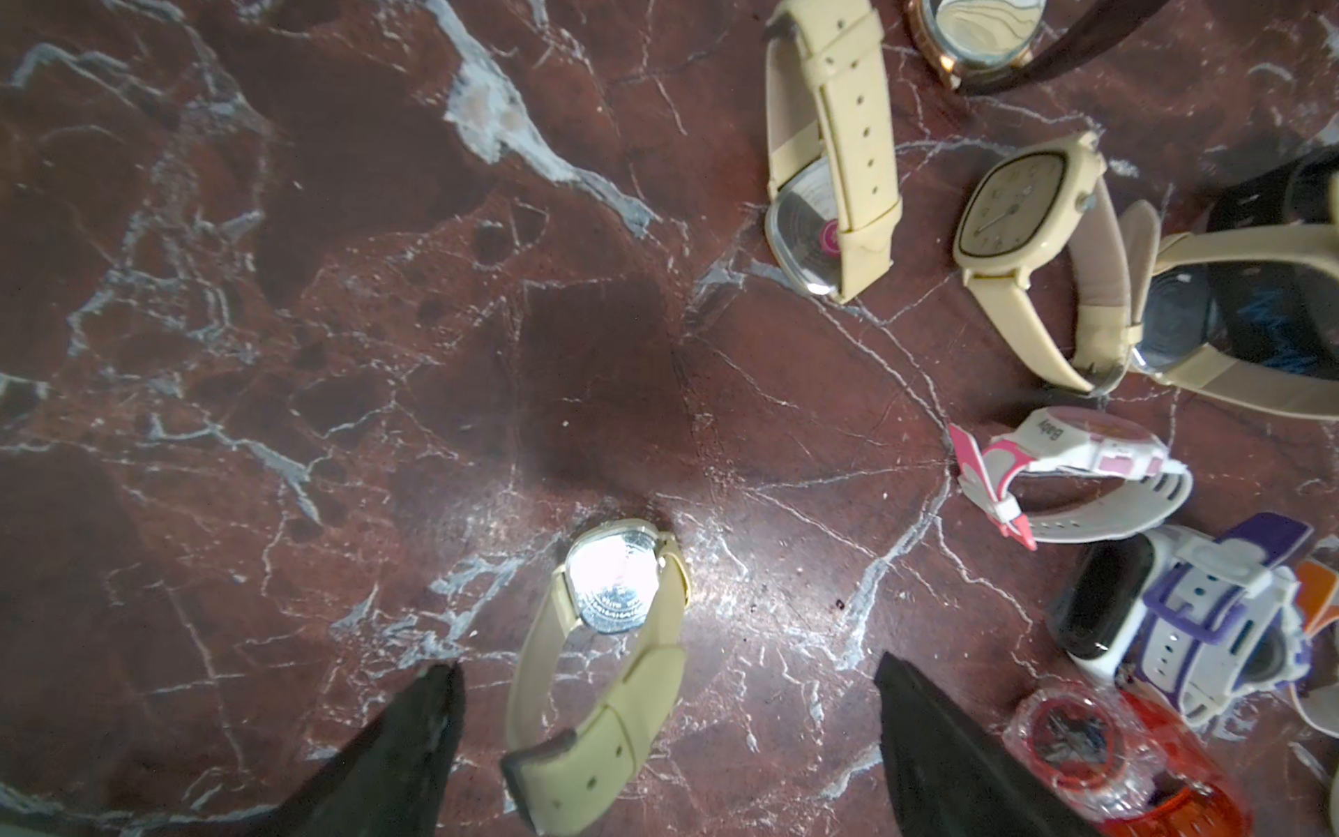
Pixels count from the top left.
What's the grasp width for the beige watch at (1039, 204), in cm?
5.8 cm
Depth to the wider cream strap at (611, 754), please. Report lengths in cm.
8.7 cm
